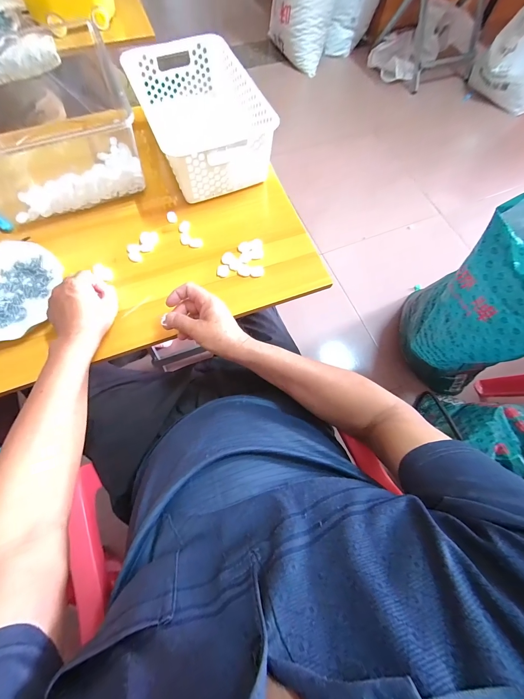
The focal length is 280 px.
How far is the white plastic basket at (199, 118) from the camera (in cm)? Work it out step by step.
Edge pixels: (176, 39), (245, 188)
Actual size ~ 33.0 cm
Size in pixels = sqrt((245 - 176)**2 + (188 - 39)**2) = 164 px
Depth = focal length * actual size / size in pixels = 280 * 33.0 / 164 = 56.3 cm
